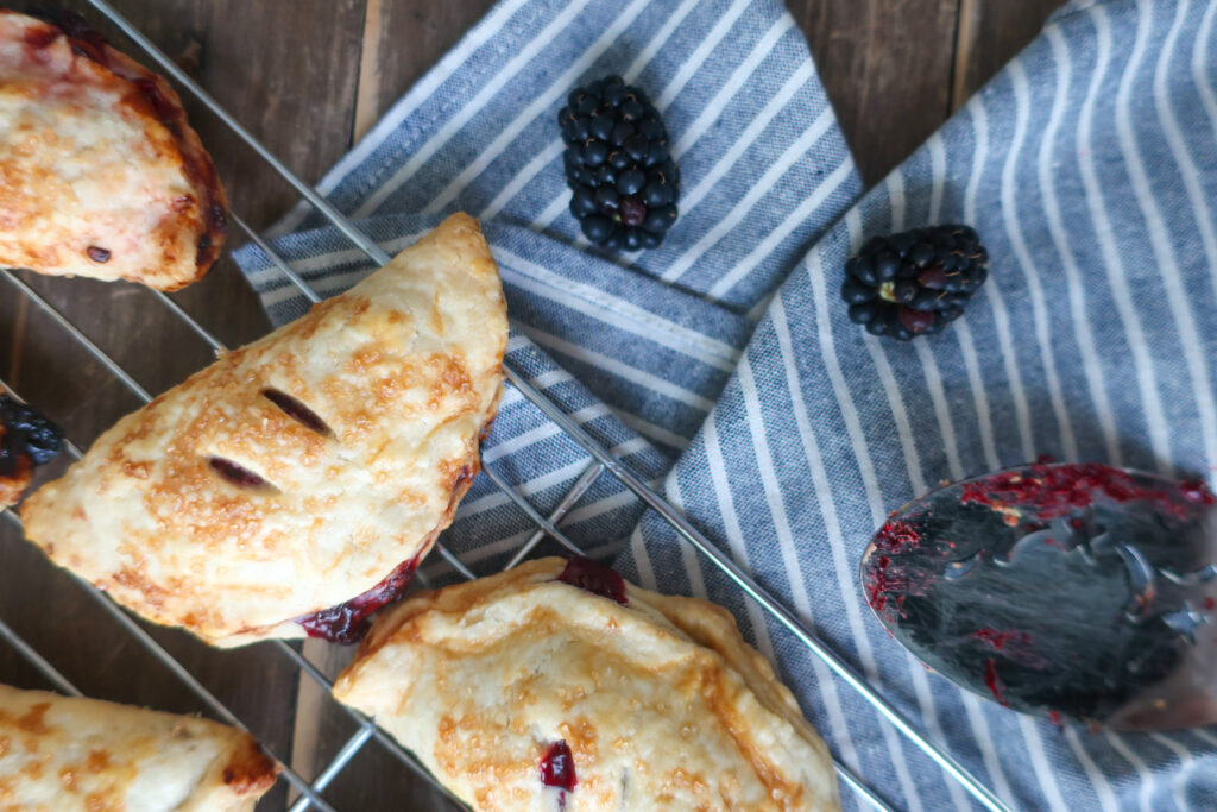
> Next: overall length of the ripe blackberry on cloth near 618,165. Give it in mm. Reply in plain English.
It's 36 millimetres long.
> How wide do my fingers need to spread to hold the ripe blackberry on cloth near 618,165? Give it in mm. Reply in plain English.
The ripe blackberry on cloth near 618,165: about 22 millimetres.
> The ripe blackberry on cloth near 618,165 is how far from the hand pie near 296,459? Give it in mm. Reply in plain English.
roughly 87 millimetres
